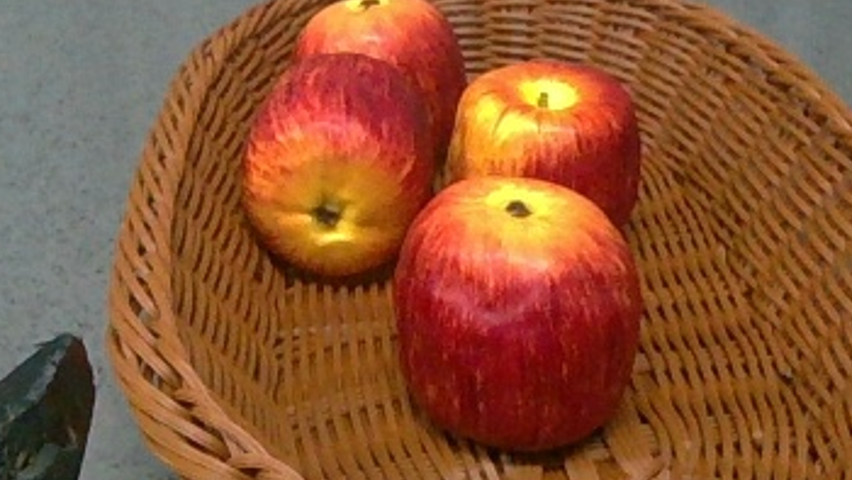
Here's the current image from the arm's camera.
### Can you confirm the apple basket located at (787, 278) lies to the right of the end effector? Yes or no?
yes

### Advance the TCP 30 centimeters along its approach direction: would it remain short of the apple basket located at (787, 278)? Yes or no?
no

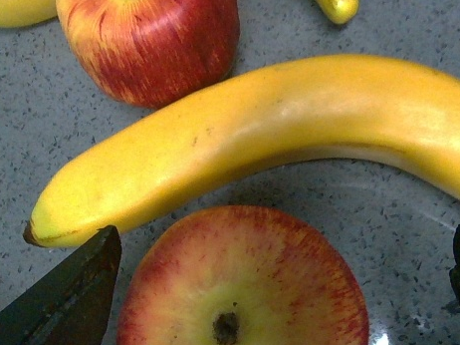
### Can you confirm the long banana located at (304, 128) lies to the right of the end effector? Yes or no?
yes

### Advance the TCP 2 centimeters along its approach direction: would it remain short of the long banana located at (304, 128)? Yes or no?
yes

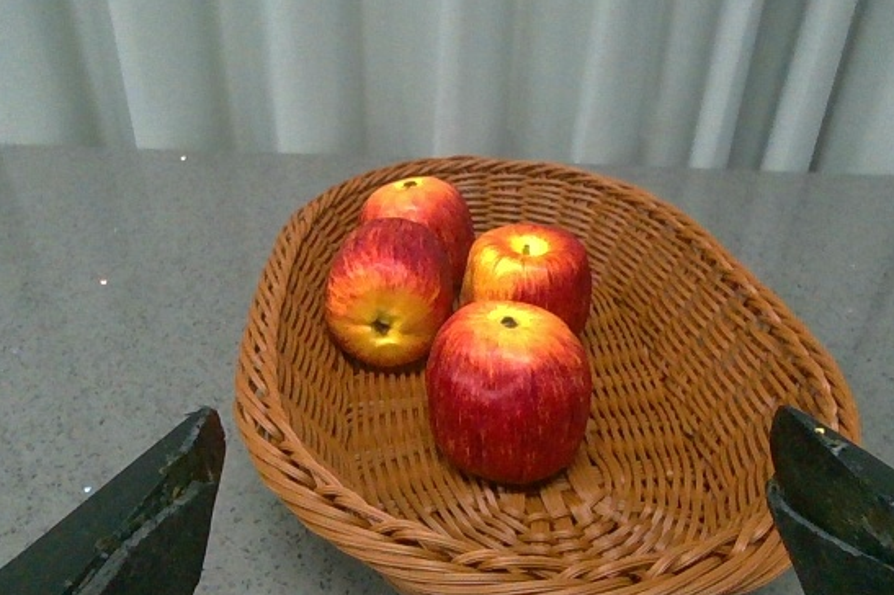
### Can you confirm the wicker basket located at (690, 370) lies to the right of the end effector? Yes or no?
yes

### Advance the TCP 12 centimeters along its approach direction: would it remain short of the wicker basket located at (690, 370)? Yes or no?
yes

